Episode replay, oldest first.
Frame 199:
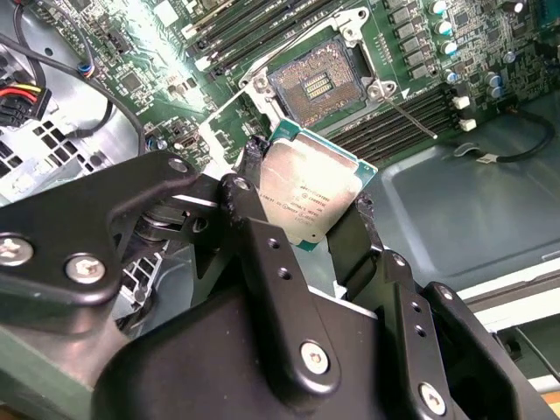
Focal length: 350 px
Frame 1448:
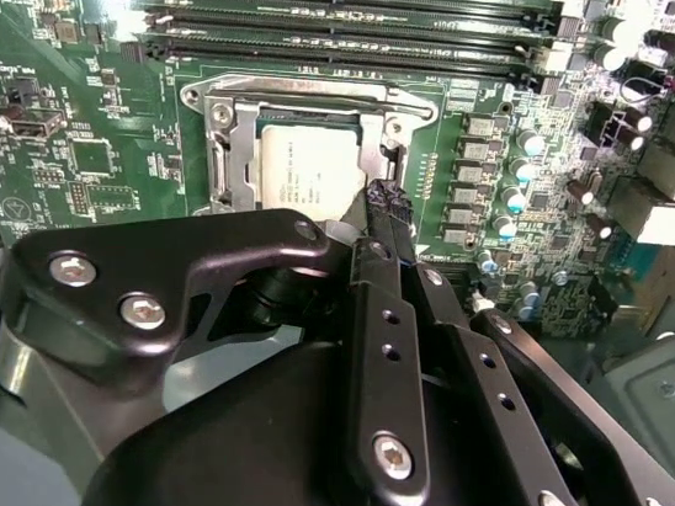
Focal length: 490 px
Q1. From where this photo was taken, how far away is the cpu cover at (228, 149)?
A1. 20.1 cm.

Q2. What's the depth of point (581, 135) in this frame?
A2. 20.3 cm.

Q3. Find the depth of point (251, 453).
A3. 6.4 cm.

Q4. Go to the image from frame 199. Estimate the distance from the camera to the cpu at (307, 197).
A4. 14.7 cm.

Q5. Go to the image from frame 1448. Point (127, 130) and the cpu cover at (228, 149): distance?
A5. 4.3 cm.

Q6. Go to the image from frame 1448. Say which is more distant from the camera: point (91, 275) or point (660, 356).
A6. Point (660, 356).

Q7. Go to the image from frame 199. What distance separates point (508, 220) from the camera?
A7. 20.3 cm.

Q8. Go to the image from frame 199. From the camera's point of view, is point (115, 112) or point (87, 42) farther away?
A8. Point (115, 112).

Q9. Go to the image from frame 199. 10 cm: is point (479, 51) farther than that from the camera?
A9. Yes.

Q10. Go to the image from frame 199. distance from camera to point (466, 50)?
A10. 24.4 cm.

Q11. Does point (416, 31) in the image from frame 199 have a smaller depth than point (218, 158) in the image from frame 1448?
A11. No.

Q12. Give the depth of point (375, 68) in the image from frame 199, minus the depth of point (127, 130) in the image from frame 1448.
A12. 5.1 cm.

